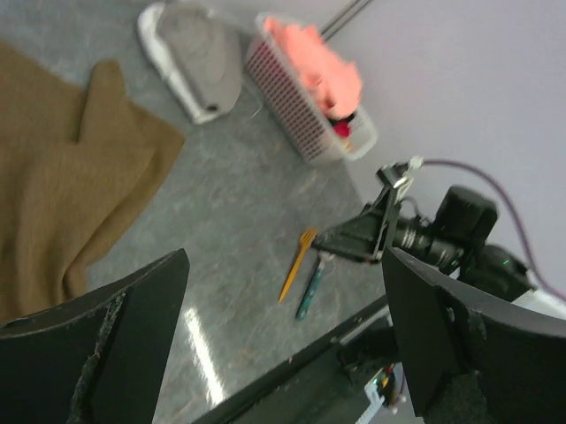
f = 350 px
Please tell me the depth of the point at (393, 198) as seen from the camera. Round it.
46 centimeters
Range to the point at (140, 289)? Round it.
10 centimeters
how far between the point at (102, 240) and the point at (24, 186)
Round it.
9 centimeters
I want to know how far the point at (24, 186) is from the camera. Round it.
33 centimeters
